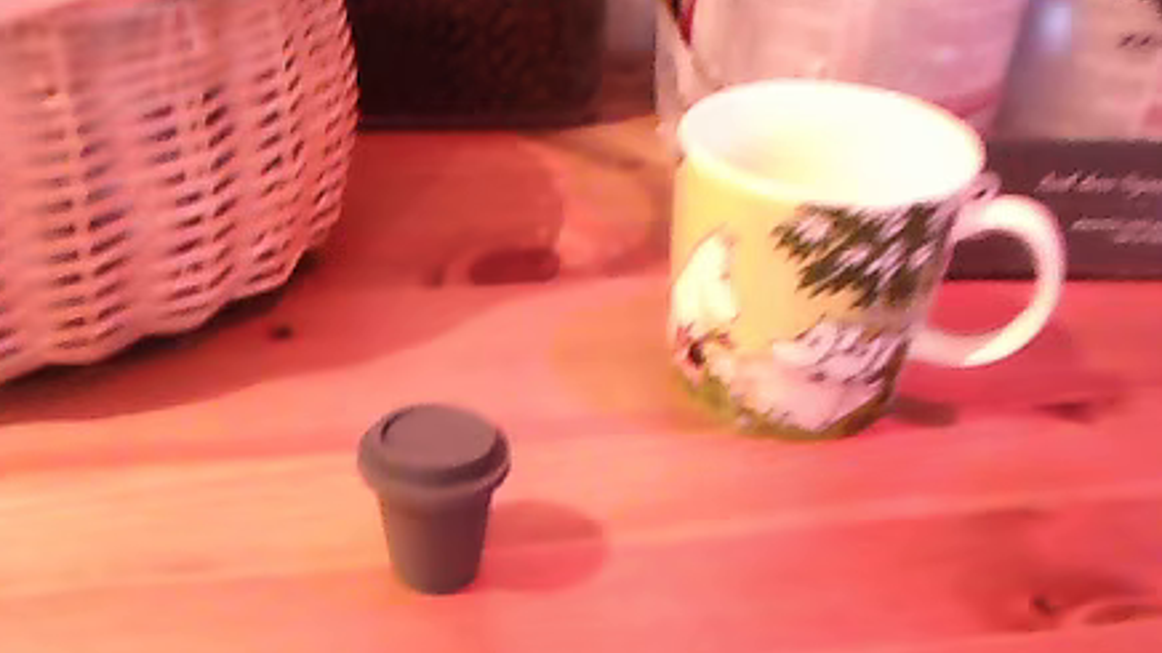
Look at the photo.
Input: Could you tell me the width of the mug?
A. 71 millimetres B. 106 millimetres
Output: B
